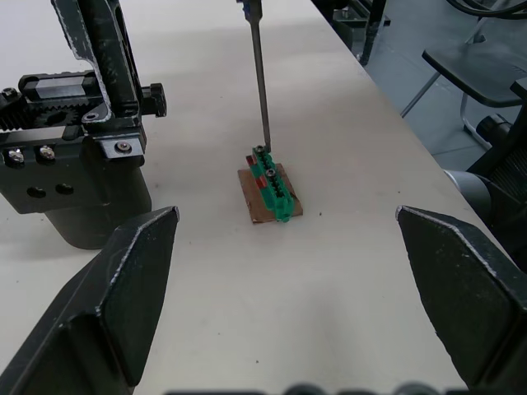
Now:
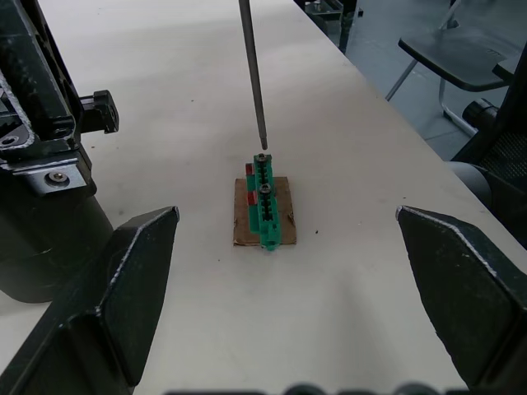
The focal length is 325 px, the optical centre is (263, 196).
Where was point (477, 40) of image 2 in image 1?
[502, 56]
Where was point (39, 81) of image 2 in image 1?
[119, 73]
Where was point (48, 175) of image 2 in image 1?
[116, 144]
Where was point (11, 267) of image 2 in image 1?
[77, 216]
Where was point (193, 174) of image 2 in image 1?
[219, 159]
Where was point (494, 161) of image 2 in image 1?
[504, 176]
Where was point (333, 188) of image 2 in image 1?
[337, 180]
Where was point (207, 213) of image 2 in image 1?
[228, 192]
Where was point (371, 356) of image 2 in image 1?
[355, 312]
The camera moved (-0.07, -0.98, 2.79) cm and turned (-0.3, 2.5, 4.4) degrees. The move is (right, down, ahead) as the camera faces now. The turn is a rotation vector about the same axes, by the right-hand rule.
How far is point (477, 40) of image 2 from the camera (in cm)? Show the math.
In image 1: (502, 56)
Lens distortion: small
Without the rotation = (502, 56) rotated by (0.3, -2.5, -4.4) degrees = (470, 41)
Parallax in x = 470 − 477 = -7 px, too small to triangulate
Estimated depth ≈ 103.2 cm
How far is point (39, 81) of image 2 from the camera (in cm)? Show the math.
In image 1: (119, 73)
Lens distortion: small
Without the rotation = (119, 73) rotated by (0.3, -2.5, -4.4) degrees = (92, 81)
Parallax in x = 92 − 39 = 53 px
Pixels from centre = 92 − 263 = -171 px
Depth = (focal length × move right − pixels from centre × move ahead) ÷ parallax = (325 × (-0.07) − (-171) × 2.79) ÷ 53 = (-22.75 − (-477.09)) ÷ 53 = 454.34 ÷ 53 = 8.6 cm
